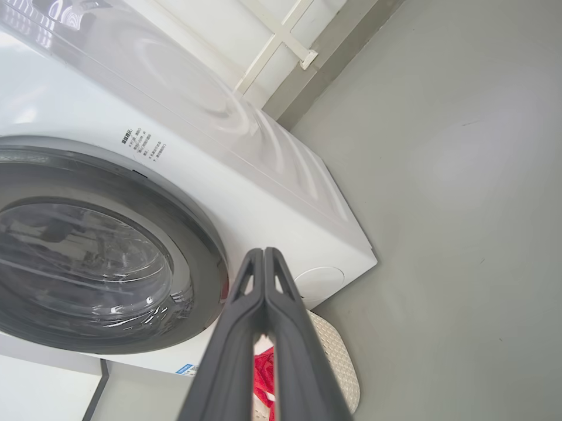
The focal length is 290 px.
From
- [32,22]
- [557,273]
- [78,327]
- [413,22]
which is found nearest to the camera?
[32,22]

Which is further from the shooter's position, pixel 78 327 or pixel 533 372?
pixel 78 327

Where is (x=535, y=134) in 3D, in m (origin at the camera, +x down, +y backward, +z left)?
(-0.123, -0.496, -0.410)

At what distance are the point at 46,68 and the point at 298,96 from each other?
99.0cm

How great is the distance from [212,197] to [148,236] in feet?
0.389

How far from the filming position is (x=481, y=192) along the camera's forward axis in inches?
20.37

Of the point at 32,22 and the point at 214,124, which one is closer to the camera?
the point at 32,22

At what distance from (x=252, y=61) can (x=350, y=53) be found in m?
0.397

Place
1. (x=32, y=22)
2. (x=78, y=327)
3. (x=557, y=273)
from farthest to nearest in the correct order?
(x=78, y=327) → (x=557, y=273) → (x=32, y=22)

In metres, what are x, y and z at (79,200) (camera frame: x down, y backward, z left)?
(-0.014, -0.364, 0.272)

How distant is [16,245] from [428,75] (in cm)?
95.7

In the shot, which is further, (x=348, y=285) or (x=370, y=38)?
(x=370, y=38)

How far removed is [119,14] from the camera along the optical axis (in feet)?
1.685

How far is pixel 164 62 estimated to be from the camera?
20.12 inches

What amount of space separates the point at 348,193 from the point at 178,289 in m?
0.497

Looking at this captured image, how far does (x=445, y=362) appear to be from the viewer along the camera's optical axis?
1.390ft

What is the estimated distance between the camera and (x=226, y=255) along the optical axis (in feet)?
1.573

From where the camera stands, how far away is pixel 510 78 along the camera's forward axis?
58.4cm

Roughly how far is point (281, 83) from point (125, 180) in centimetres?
115.3

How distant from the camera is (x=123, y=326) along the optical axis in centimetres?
55.9

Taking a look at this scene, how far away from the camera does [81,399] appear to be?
1510 mm

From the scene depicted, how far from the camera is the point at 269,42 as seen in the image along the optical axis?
1.181 metres

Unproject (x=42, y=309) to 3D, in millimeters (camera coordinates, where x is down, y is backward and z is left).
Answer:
(192, -497, 464)
